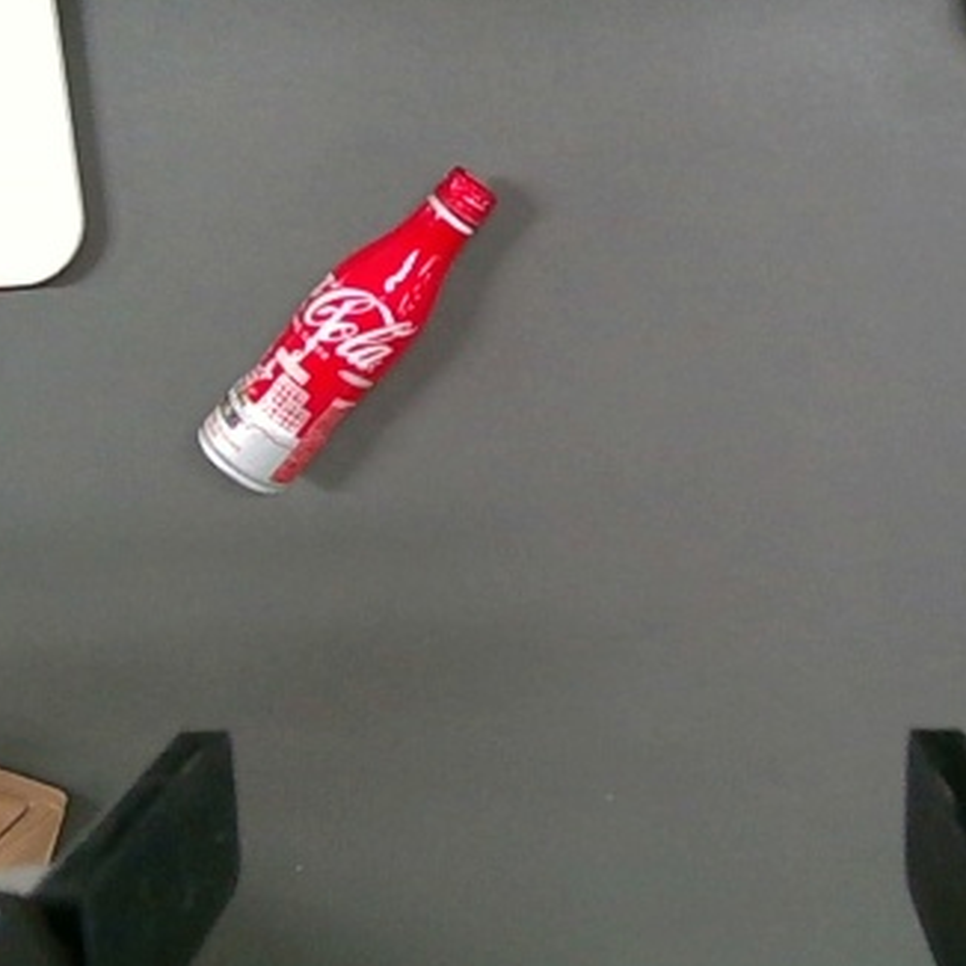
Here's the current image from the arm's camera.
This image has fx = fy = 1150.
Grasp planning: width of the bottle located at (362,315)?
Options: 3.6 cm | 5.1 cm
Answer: 5.1 cm
